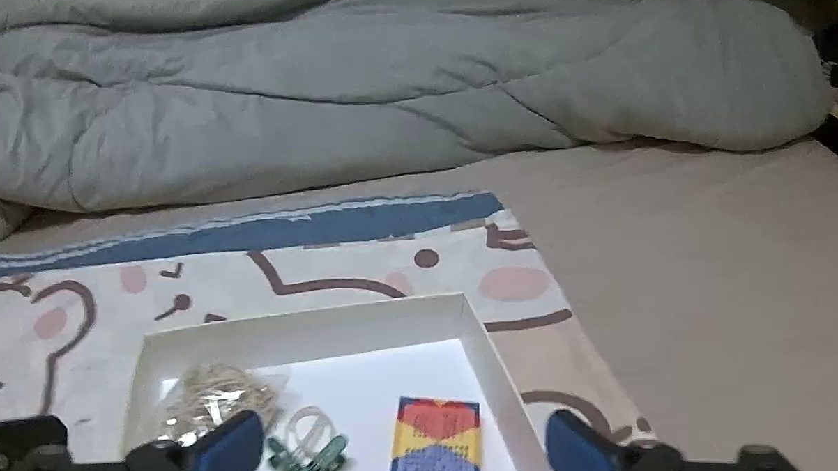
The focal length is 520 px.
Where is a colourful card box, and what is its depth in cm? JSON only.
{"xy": [436, 458], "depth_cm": 33.9}
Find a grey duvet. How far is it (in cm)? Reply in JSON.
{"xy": [327, 86], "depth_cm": 67.0}
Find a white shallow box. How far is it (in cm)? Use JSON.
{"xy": [328, 317], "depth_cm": 41.8}
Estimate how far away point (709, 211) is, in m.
0.645
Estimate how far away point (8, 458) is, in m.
0.124
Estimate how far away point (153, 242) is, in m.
0.550
